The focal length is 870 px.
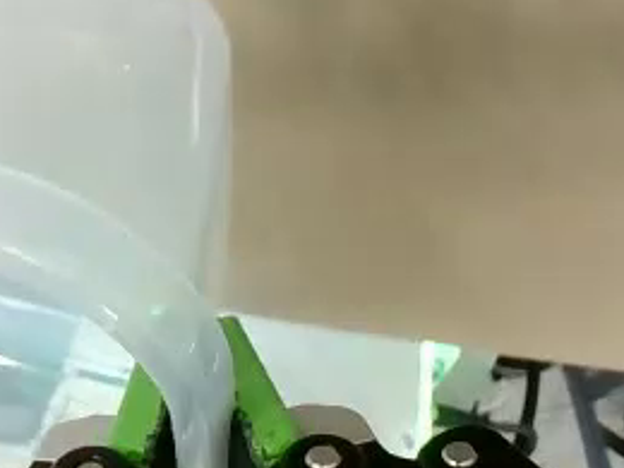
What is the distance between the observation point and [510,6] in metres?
0.214

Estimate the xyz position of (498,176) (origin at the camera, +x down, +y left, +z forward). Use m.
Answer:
(-0.016, -0.055, 0.254)

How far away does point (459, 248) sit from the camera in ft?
0.906

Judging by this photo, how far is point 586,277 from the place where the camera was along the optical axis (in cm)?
28.1

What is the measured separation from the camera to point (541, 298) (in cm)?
29.0

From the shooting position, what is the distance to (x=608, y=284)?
0.283 m

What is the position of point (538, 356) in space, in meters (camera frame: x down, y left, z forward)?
(0.045, -0.083, 0.312)

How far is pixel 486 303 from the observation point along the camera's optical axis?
29.4 cm

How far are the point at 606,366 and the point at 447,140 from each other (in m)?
0.124

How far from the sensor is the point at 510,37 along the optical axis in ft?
0.724

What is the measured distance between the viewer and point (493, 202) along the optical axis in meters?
0.261

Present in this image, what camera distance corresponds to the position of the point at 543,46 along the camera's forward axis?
222mm

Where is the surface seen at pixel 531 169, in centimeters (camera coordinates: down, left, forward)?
(-1.8, -6.5, 25.1)
